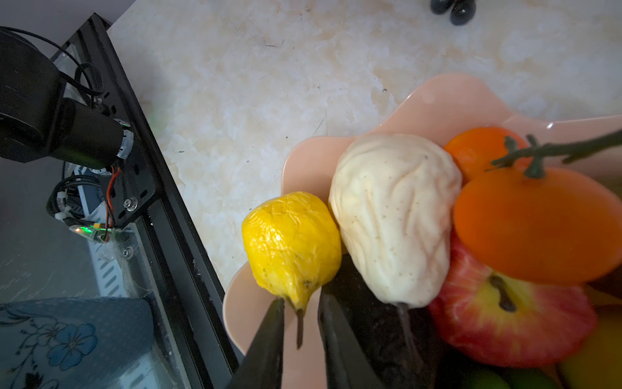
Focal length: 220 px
Would a 29 mm slot accommodate the large yellow fruit @ (290, 232) widthwise? Return a boolean.
false
Depth reading at the large yellow fruit @ (290, 232)? Answer in millimeters. No need to be exact. Leave out the unit.
99
i need the depth for the red apple @ (515, 323)
Answer in millimeters. No need to be exact. Leave out the unit.
90
Distance from the red apple @ (515, 323) to the large yellow fruit @ (290, 232)? Answer in millimeters. No need to be exact. Leave out the unit.
99
